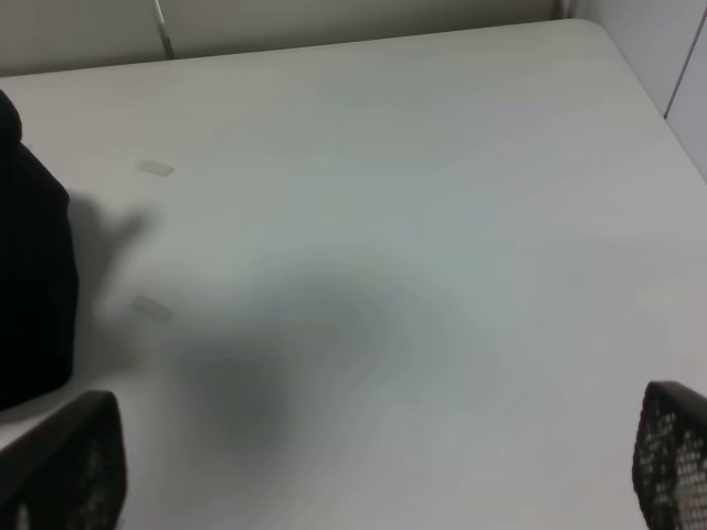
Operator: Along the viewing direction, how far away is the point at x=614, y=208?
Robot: 52.1 centimeters.
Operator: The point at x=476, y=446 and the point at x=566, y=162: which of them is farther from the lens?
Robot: I think the point at x=566, y=162.
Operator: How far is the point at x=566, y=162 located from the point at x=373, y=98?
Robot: They're about 18.2 centimeters apart.
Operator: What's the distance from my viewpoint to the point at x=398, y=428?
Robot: Its depth is about 40.5 centimeters.
